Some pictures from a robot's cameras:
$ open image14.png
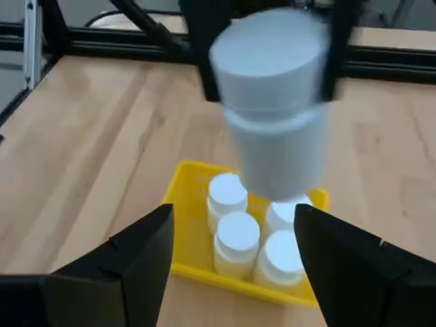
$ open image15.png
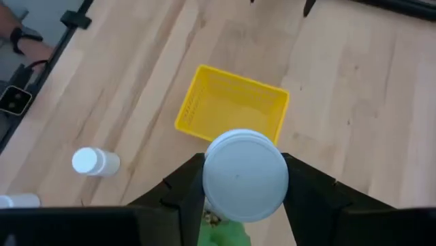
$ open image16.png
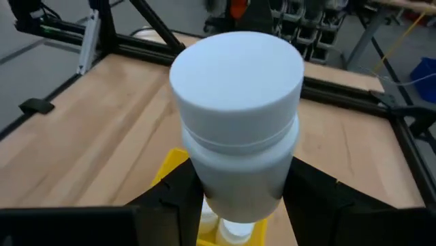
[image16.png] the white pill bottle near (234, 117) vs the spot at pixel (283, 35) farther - The spot at pixel (283, 35).
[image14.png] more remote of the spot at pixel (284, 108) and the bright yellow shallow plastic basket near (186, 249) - The bright yellow shallow plastic basket near (186, 249).
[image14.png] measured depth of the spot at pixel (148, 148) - 40 cm.
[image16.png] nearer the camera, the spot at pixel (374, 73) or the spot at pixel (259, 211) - The spot at pixel (259, 211).
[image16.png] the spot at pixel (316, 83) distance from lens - 55 cm.
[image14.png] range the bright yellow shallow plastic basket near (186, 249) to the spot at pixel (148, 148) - 16 cm.
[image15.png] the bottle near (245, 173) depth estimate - 9 cm.
